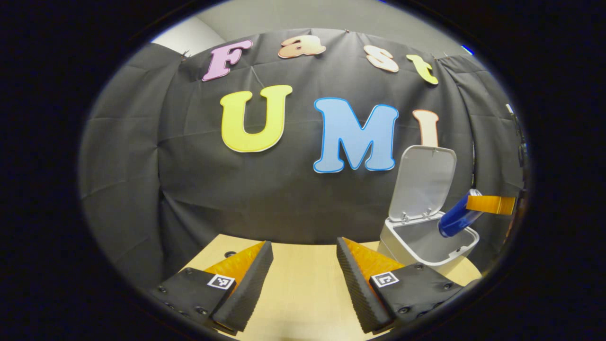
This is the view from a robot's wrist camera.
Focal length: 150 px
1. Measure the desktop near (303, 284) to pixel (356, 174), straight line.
51.8 centimetres.
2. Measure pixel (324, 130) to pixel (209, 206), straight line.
66.4 centimetres.
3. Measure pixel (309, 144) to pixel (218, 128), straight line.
41.7 centimetres.
